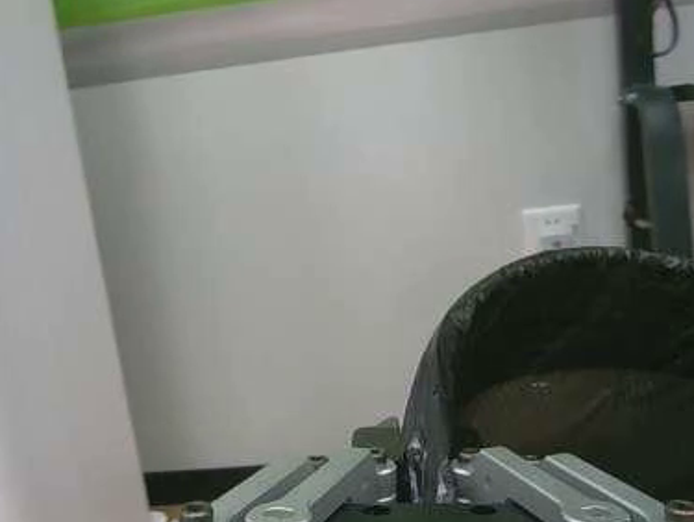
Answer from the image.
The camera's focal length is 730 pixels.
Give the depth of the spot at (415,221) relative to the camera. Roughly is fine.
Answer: About 109 cm
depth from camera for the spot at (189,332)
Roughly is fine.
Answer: About 118 cm
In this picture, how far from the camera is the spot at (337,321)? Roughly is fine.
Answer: About 114 cm
